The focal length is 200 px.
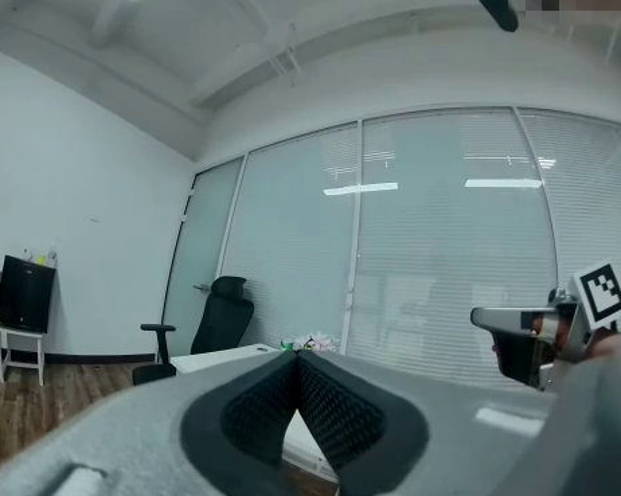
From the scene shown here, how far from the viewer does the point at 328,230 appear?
1276mm

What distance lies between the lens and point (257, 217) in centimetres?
157.9

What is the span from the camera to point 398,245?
1.067 m

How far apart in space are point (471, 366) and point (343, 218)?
106.4 centimetres

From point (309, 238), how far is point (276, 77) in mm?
2229

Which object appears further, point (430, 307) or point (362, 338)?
point (362, 338)

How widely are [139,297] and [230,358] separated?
168.9 cm

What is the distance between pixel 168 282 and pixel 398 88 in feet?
9.606

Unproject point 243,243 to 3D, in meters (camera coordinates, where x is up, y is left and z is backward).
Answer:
(0.034, 0.531, -1.567)

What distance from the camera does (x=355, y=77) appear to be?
4.944 ft

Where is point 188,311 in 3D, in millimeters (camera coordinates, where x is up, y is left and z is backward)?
(-608, 1167, -1708)

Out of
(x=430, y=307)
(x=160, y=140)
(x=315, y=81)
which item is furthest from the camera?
(x=160, y=140)

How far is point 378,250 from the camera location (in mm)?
1109

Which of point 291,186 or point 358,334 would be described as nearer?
point 358,334

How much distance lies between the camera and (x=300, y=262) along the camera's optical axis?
4.282ft

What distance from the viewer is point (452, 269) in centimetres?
91.6

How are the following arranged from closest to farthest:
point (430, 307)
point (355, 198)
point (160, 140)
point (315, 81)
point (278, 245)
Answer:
point (430, 307) < point (355, 198) < point (278, 245) < point (315, 81) < point (160, 140)

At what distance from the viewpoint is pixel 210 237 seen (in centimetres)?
179.5

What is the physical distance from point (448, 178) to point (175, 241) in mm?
2631

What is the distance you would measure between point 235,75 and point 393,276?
8.764 ft

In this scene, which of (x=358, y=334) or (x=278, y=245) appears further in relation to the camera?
(x=278, y=245)

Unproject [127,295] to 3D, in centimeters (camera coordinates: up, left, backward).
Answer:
(-47.9, 188.4, -160.3)

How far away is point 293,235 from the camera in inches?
54.40
